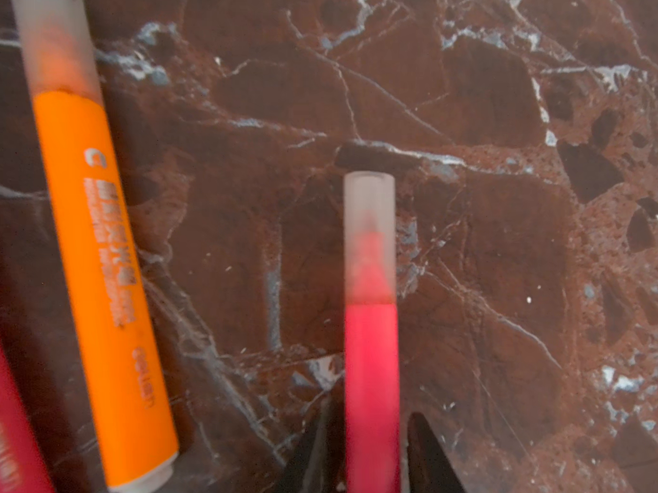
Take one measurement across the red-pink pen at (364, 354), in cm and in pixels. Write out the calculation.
Actual size ≈ 1.4 cm
Edges: (345, 355), (398, 354)
Size in the image = √((398 - 345)² + (355 - 354)²) = 53 px
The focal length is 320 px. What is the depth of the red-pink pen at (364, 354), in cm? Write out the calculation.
Depth = focal length × actual size / size in the image = 320 × 1.4 / 53 = 8.5 cm
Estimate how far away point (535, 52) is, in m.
0.134
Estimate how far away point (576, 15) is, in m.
0.141
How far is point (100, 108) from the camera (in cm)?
9.1
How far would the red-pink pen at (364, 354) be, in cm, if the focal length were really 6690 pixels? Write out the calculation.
Depth = focal length × actual size / size in the image = 6690 × 1.4 / 53 = 176.7 cm
